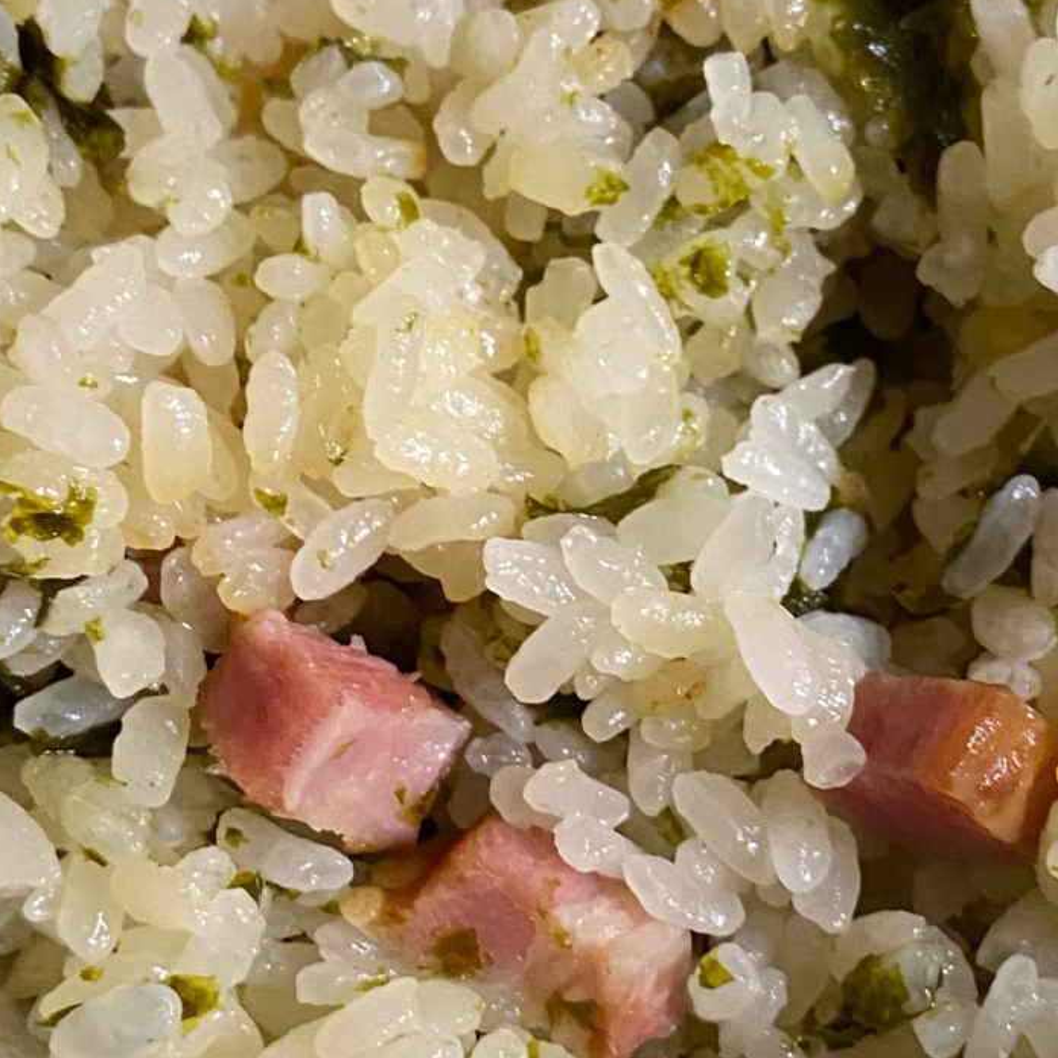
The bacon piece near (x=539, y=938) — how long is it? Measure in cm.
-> 1.7 cm
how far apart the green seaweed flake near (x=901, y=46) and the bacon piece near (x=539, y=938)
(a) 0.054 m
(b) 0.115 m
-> (a)
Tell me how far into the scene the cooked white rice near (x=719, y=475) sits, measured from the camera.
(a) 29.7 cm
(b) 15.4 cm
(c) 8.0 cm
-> (b)
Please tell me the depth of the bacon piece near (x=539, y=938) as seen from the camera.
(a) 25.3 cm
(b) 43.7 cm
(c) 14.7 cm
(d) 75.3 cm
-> (c)
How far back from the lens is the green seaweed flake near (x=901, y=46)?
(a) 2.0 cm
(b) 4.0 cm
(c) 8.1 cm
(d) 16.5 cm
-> (d)
